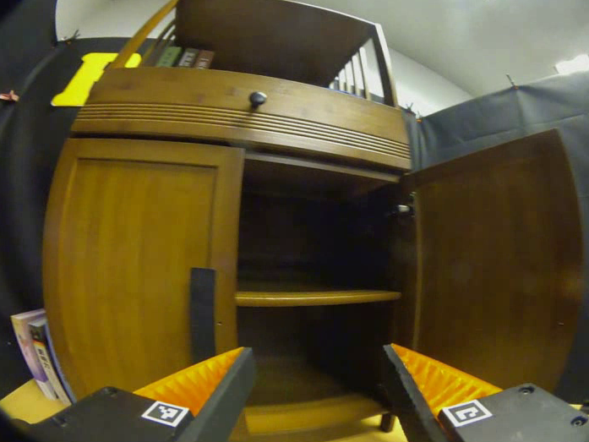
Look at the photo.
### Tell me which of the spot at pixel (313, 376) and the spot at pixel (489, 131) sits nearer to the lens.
spot at pixel (313, 376)

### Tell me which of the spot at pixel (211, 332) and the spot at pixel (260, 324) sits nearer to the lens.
spot at pixel (211, 332)

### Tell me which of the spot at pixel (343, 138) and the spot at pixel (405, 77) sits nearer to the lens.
spot at pixel (343, 138)

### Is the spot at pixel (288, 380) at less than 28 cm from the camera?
No.

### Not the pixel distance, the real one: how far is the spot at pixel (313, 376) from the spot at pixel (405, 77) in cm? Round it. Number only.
213

